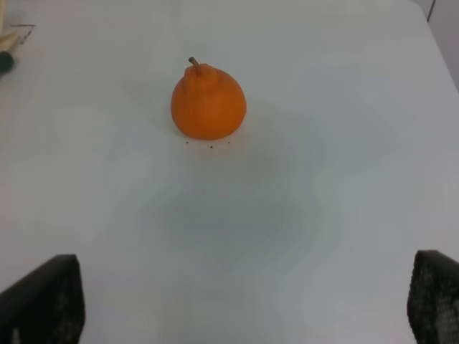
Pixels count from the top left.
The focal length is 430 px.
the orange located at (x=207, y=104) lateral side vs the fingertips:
Left.
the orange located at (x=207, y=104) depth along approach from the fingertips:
34.0 cm.
